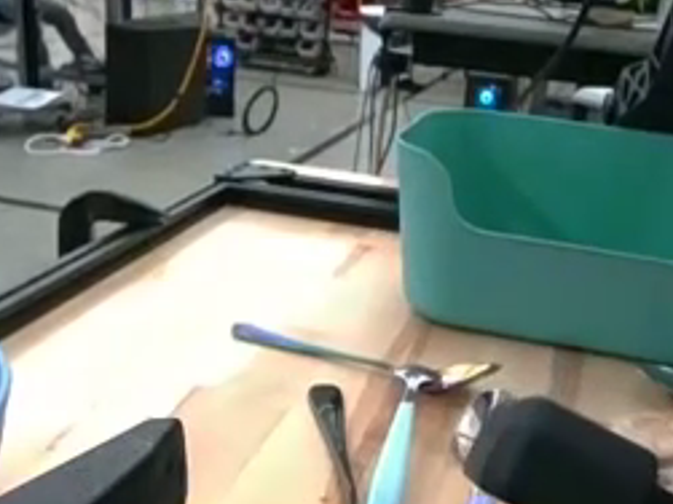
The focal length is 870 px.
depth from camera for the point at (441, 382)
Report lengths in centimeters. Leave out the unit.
48.2
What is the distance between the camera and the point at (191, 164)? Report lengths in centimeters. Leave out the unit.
430.6
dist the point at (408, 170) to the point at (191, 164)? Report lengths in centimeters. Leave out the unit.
385.7
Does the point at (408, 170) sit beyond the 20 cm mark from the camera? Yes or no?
Yes.
